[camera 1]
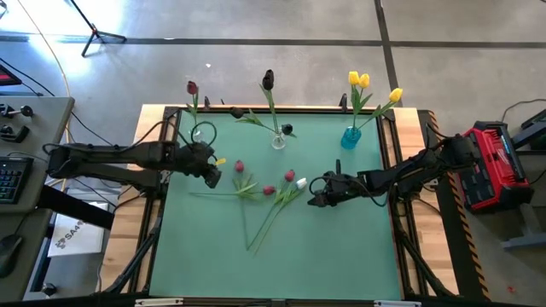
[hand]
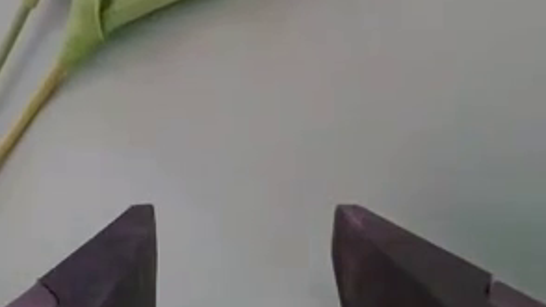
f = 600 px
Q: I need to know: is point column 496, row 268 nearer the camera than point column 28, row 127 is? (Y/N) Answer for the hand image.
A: Y
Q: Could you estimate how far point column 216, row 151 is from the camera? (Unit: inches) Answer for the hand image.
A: 6.3 inches
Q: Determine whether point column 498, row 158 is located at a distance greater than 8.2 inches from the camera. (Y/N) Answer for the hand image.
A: N
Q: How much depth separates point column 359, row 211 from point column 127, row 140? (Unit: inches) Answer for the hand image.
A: 3.2 inches
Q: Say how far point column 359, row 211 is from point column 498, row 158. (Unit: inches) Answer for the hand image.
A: 1.1 inches
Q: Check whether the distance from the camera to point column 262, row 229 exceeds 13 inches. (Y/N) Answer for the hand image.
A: N
